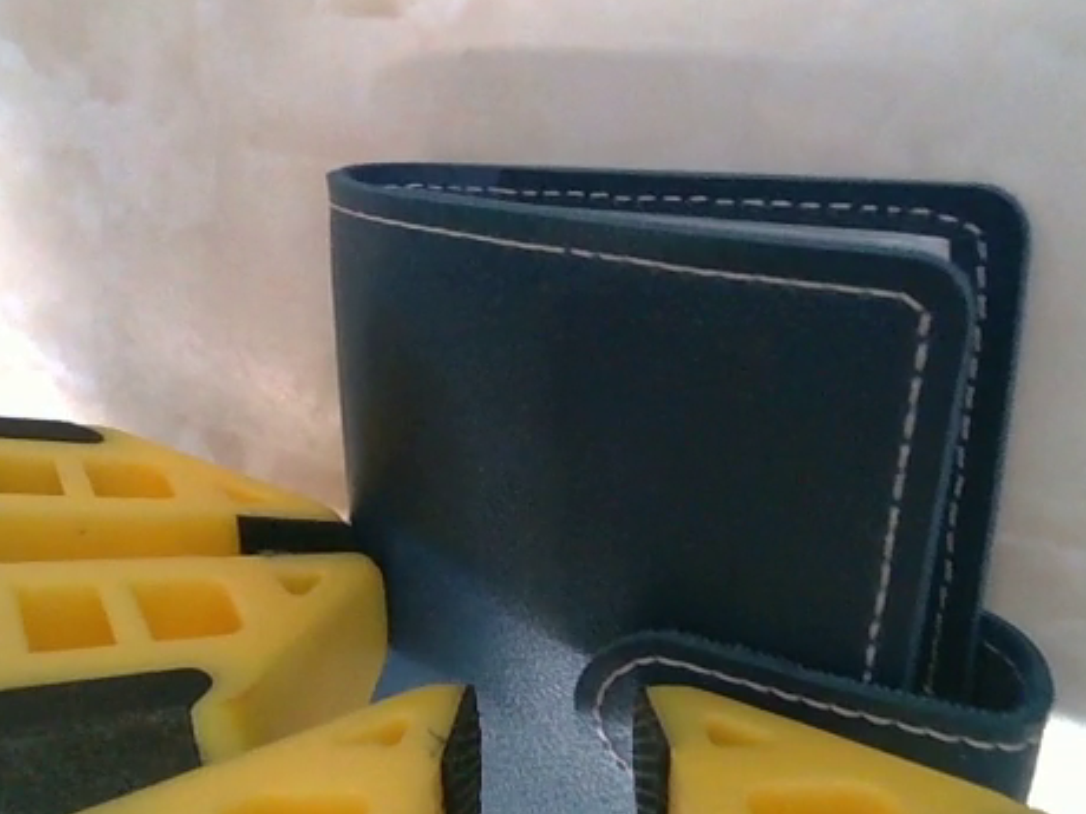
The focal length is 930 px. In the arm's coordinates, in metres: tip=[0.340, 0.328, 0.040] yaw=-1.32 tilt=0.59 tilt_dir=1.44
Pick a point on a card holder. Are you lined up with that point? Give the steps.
Card holder: pixel (676, 423)
Going straight down, the gripper lands at: (585, 704)
Error right in the picture ≈ 0.008 m
Error up in the picture ≈ 0.032 m
Picture right, in the arm's axes = (cos(yaw), sin(yaw)) = (cos(-1.32), sin(-1.32)) = (0.248, -0.969)
Picture up, in the arm's axes = (-sin(yaw), cos(yaw)) = (0.969, 0.248)
Move = error right × picture right + error up × picture up = 0.008 × (0.248, -0.969) + 0.032 × (0.969, 0.248) = (0.033, 0.000) m
Target = tip + move = (0.340, 0.328) + (0.033, 0.000) = (0.373, 0.328) m
Length of the move = √(0.033² + 0.000²) = 0.033 m
Lined up (within 0.02 m)? 0.033 ≥ 0.02, so no
